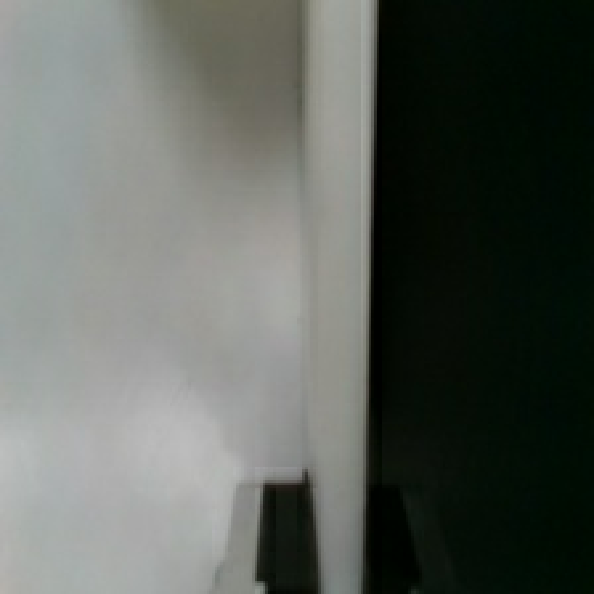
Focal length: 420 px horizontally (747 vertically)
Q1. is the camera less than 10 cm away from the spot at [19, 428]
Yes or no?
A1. Yes

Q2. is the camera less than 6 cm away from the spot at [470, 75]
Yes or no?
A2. No

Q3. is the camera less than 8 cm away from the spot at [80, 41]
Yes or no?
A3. Yes

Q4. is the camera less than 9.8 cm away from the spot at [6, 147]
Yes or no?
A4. Yes

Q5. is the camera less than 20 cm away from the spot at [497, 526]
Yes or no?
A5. Yes

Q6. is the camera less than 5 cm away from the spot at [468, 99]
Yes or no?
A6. No

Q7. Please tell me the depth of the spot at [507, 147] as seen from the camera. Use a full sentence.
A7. From the viewpoint of this photo, the spot at [507, 147] is 8.7 cm away.

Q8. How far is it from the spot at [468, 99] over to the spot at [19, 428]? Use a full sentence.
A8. The real-world distance between the spot at [468, 99] and the spot at [19, 428] is approximately 8.9 cm.

